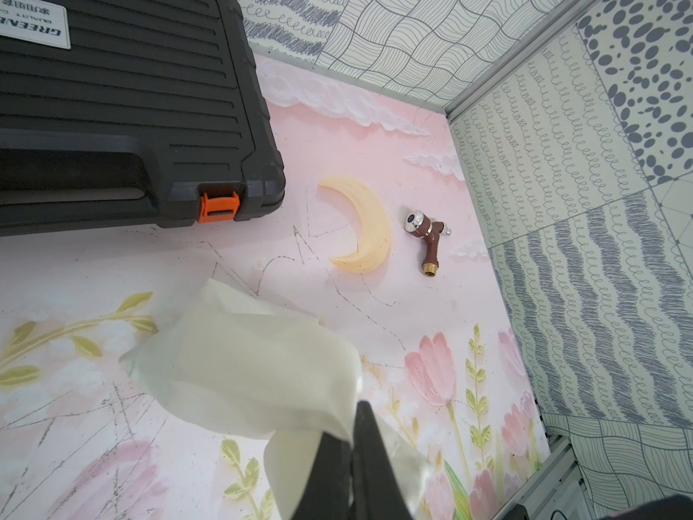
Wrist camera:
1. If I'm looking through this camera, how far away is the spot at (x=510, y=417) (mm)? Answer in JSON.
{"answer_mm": 526}
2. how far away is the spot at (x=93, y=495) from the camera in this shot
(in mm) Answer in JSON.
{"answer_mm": 238}
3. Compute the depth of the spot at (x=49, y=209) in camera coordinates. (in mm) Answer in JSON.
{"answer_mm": 230}
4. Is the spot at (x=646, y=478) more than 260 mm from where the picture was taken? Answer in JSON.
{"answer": true}
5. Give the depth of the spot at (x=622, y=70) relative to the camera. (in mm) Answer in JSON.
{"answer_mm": 490}
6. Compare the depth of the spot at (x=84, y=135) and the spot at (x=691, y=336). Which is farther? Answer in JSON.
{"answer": "spot at (x=691, y=336)"}
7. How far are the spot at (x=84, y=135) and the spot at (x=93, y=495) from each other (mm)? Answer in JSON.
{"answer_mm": 267}
